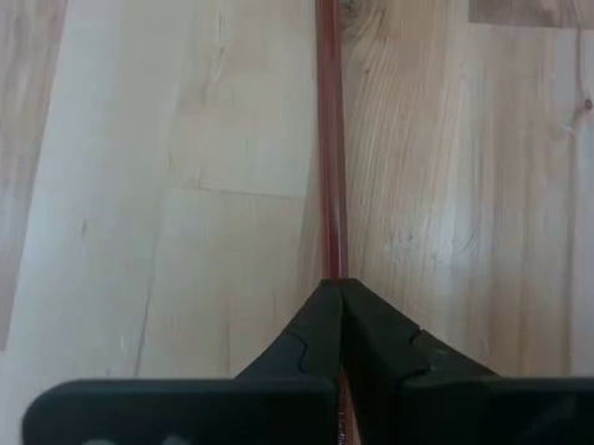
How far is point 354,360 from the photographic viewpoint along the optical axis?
8.4 centimetres

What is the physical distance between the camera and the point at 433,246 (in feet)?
0.368

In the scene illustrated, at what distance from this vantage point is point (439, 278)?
0.111 m

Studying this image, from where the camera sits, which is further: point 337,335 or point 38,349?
point 38,349

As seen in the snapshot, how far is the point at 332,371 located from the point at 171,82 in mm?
102

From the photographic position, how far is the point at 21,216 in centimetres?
12.3

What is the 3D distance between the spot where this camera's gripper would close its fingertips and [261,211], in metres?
0.032

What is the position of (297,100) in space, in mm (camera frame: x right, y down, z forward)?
(0, -36, 120)

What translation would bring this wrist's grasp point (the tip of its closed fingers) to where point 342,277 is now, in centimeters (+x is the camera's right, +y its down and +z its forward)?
(0.1, -0.4, 0.3)

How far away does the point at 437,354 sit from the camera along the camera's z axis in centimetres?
6.5

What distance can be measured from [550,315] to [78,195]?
0.140 metres

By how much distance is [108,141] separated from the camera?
4.87 inches

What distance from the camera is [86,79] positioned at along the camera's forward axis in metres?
0.127

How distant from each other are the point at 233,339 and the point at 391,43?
98 mm

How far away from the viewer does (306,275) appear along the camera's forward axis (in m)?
0.114

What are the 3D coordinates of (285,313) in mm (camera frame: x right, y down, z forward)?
(-3, 26, 114)

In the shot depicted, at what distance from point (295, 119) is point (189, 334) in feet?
0.229

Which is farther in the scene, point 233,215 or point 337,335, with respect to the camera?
point 233,215

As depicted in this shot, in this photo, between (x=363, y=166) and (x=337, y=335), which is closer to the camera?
(x=337, y=335)

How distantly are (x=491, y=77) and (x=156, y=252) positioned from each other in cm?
11.1

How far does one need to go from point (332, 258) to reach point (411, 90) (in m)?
0.054

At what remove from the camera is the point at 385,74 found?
4.67 inches

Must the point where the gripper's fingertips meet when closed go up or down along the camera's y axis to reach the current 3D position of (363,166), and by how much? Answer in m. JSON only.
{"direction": "up", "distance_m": 0.035}

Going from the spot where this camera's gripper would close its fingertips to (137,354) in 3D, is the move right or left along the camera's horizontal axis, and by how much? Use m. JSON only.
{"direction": "left", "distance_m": 0.057}

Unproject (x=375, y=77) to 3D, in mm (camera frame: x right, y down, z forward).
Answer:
(23, -43, 119)
